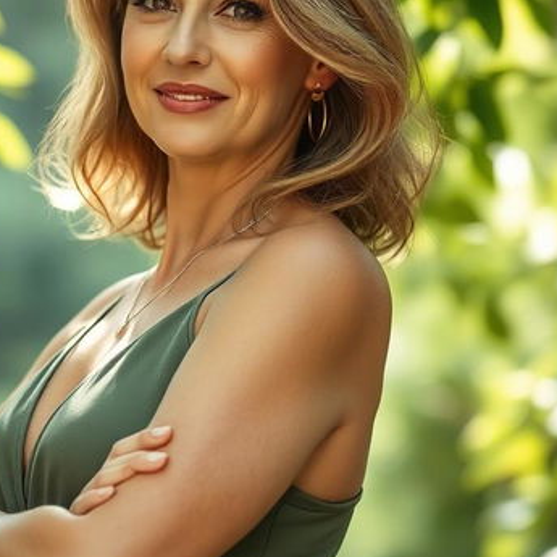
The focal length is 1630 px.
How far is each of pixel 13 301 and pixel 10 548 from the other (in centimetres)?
901

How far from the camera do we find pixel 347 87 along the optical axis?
2.12m

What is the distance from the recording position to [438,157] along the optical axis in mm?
2227

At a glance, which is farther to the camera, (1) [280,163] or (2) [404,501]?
(2) [404,501]

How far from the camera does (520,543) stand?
3.78m

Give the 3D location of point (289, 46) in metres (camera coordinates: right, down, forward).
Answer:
(0.01, -0.29, 2.04)

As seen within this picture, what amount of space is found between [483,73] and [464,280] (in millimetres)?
1030

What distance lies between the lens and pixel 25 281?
10800 mm

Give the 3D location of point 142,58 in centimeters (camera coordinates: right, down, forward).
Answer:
(-17, -28, 208)

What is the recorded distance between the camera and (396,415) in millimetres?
5217

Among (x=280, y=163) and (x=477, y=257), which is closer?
(x=280, y=163)

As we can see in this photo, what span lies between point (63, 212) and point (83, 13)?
602 mm

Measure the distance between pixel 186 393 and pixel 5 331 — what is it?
9276 millimetres

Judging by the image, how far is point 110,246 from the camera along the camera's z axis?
1046 centimetres

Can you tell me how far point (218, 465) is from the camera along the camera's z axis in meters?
1.76

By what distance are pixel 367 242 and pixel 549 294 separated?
1913 mm

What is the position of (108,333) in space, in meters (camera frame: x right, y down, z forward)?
(-0.23, 0.07, 2.16)

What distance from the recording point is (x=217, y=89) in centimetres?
203

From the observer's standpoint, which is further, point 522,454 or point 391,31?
point 522,454

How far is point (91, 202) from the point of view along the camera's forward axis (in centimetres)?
248

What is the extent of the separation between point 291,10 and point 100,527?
2.18 feet

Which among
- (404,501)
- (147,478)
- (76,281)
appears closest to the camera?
(147,478)

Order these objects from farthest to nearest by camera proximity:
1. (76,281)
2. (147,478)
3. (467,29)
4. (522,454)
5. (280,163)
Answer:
(76,281) → (522,454) → (467,29) → (280,163) → (147,478)
